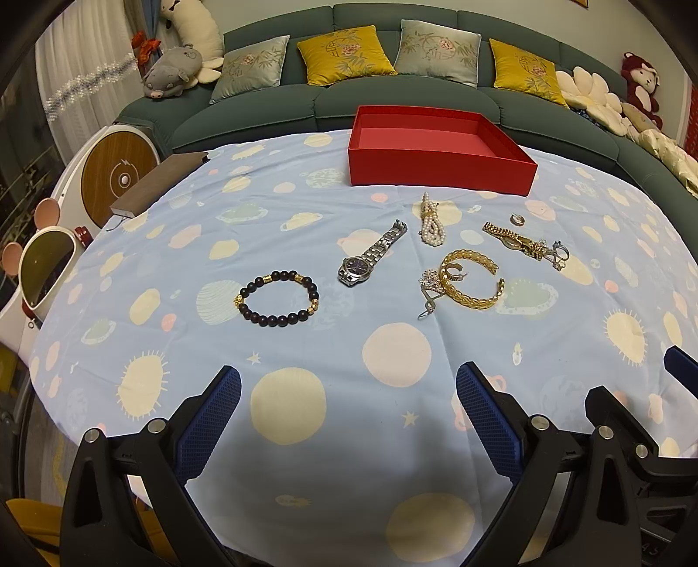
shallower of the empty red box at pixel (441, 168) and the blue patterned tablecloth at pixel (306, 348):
blue patterned tablecloth
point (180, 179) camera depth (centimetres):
41.0
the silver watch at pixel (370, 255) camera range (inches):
9.2
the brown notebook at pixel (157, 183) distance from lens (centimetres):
39.3
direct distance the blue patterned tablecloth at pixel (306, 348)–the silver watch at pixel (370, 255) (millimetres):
98
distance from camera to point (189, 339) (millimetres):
194
